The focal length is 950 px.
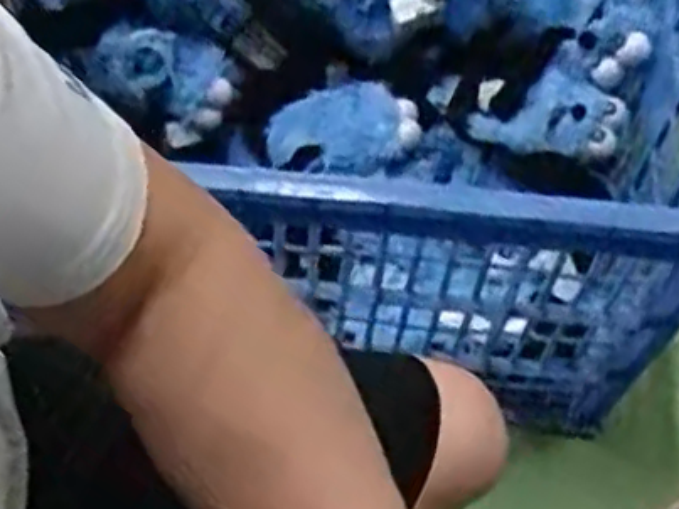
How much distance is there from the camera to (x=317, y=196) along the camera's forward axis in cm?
73.1

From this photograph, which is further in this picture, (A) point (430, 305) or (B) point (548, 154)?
(B) point (548, 154)

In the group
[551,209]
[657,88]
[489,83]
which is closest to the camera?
[551,209]

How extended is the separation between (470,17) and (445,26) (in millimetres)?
34

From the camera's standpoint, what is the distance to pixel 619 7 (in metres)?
1.009

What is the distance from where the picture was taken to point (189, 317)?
407 mm

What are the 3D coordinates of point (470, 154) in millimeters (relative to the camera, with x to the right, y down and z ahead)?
(155, -118, 1122)

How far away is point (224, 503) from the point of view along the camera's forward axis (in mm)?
388

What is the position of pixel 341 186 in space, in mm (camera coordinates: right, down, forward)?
(1, -52, 731)

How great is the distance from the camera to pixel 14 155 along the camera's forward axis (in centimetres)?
32.0

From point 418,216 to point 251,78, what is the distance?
1.707ft

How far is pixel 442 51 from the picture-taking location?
1243mm

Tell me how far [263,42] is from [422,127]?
0.227 metres

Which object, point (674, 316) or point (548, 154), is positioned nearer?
point (674, 316)

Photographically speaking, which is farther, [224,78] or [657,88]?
[224,78]

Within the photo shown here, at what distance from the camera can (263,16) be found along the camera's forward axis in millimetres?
1175

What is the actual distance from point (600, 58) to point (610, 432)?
42.7 centimetres

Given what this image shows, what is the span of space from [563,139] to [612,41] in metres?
0.114

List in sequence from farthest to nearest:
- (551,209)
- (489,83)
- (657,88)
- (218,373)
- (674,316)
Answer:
(489,83), (657,88), (674,316), (551,209), (218,373)

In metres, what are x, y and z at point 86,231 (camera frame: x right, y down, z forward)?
(-0.090, -0.008, 0.341)

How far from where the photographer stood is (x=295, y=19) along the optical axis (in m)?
1.170

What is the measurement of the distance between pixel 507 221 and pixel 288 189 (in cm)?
17.5

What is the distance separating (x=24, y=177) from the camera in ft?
1.061
